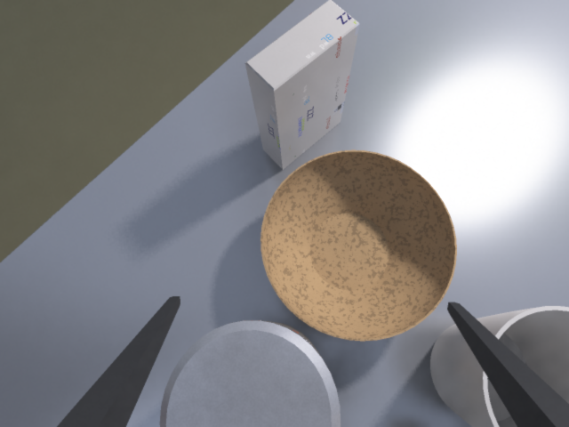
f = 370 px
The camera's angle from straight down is 17°.
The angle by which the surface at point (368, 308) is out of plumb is 48°.
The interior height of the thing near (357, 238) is 0.040 m.
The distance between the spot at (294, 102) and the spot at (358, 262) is 0.122 m.
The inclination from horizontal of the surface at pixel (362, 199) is 40°.
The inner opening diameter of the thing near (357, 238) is 0.120 m.
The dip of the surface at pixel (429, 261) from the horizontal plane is 52°.
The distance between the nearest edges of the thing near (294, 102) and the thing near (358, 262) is 0.021 m.
